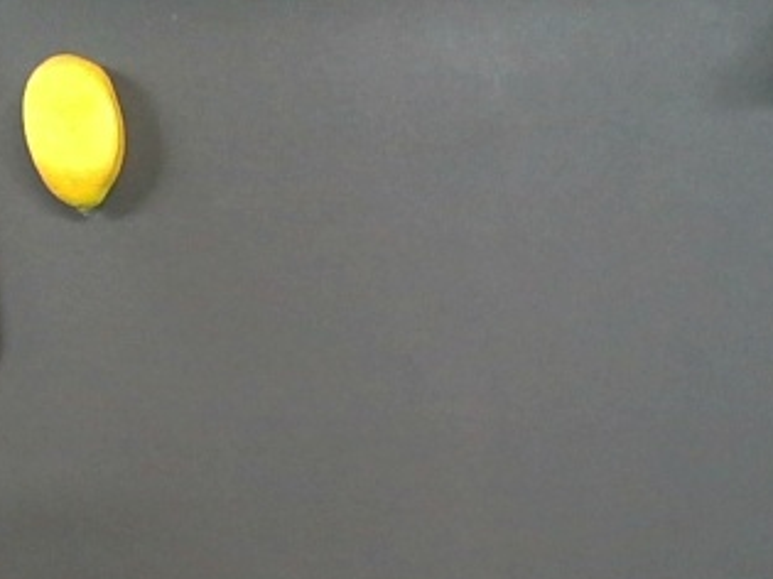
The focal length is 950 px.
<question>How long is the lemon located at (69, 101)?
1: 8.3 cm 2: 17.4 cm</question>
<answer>1: 8.3 cm</answer>
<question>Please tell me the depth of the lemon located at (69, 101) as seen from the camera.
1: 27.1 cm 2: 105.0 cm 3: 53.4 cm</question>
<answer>3: 53.4 cm</answer>
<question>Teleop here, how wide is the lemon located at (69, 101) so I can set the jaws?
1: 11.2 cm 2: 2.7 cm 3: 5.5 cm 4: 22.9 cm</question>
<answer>3: 5.5 cm</answer>
